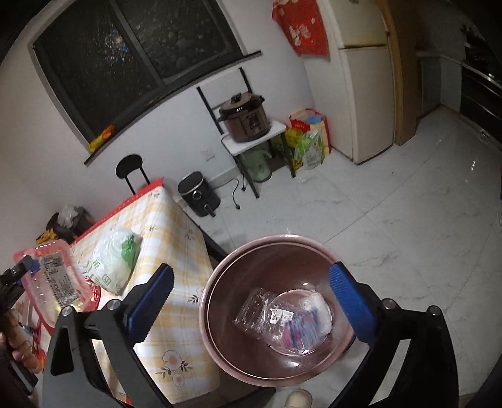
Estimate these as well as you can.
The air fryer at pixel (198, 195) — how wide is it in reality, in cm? About 22 cm.
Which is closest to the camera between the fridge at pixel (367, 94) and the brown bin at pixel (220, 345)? The brown bin, I think.
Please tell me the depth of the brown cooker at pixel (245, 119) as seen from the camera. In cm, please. The camera is 102 cm from the brown cooker at pixel (245, 119).
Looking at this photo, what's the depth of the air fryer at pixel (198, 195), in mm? Somewhere near 1386 mm.
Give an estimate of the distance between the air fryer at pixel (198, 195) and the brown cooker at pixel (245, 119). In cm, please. 65 cm or so.
